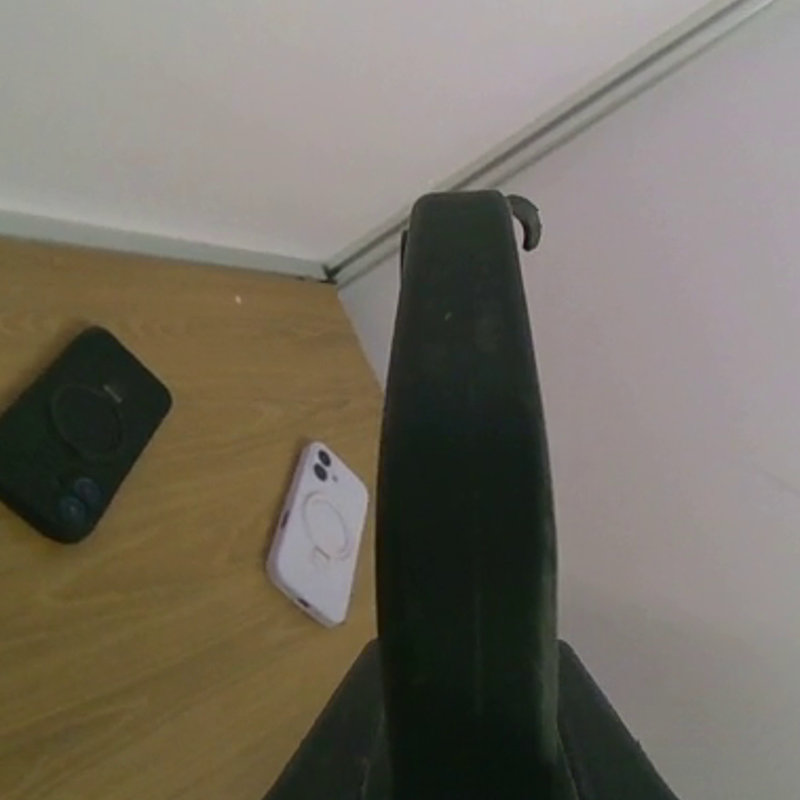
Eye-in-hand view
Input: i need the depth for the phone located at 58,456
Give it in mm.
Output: 465
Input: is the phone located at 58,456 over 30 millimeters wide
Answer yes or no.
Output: Yes
